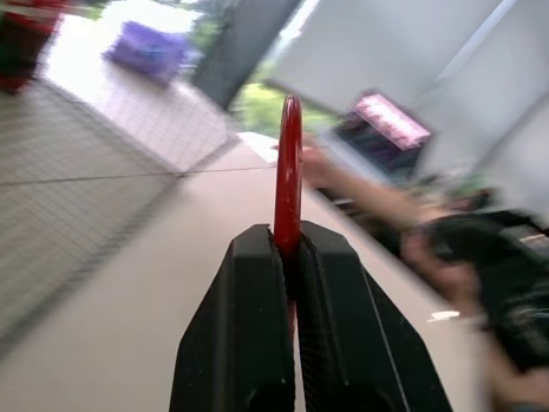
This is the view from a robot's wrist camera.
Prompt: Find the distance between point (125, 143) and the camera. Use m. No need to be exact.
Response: 0.46

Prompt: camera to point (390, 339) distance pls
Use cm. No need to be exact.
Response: 7

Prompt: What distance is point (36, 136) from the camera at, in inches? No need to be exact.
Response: 14

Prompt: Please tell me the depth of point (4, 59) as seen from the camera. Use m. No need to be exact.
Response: 0.35

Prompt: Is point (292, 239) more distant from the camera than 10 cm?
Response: nope

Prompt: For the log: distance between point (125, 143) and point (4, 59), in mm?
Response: 139

